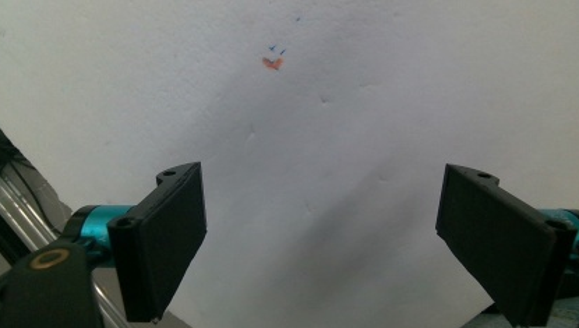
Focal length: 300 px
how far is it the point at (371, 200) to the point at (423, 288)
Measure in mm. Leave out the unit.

48

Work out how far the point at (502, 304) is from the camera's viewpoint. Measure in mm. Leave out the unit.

72

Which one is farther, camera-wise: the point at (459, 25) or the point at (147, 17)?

point at (147, 17)

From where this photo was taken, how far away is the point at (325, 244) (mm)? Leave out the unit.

146

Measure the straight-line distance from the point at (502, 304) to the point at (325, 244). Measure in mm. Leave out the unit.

81

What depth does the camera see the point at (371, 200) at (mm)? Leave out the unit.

139

